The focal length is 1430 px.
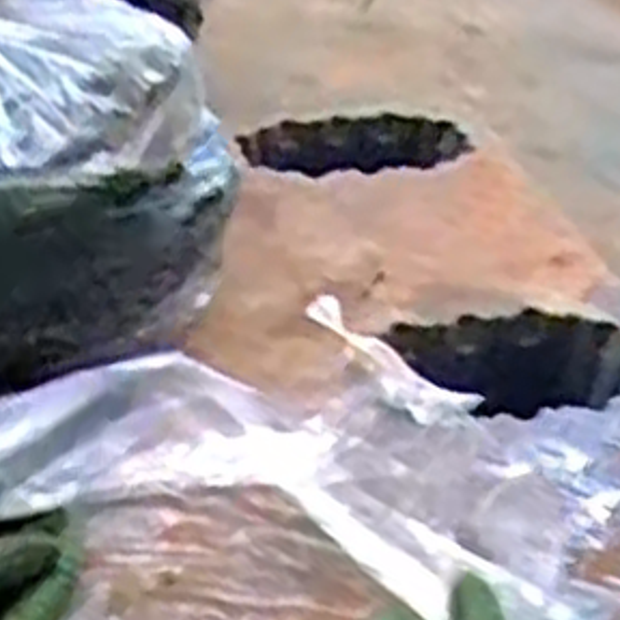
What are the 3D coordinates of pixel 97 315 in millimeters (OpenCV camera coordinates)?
(-158, 4, 1061)

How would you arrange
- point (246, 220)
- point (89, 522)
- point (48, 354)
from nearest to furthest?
1. point (89, 522)
2. point (48, 354)
3. point (246, 220)

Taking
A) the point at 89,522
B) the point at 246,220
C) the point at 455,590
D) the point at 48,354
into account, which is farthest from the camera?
the point at 246,220

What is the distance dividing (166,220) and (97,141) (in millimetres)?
92

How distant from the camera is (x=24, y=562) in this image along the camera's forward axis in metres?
0.84

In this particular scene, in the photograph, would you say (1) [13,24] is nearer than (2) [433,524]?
No

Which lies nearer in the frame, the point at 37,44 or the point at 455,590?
the point at 455,590

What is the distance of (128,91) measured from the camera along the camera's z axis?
1.04 meters

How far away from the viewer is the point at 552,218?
1303mm

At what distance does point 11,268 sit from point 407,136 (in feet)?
1.89

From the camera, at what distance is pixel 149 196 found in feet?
3.49

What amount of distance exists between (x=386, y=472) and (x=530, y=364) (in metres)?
0.28

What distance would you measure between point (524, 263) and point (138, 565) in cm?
48.2

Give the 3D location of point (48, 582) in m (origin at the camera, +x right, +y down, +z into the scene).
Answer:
(-0.158, 0.165, 0.862)

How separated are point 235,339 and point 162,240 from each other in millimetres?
114

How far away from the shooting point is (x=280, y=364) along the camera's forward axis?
1135 mm

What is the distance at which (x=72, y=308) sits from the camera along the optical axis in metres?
1.05

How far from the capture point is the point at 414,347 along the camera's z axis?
1.16 meters

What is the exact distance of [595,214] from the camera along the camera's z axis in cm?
162.1

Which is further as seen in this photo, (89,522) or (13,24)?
(13,24)

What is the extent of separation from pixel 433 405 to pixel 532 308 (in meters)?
0.32

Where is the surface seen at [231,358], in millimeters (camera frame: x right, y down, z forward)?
(-63, 38, 1137)

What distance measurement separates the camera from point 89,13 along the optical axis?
1090 mm
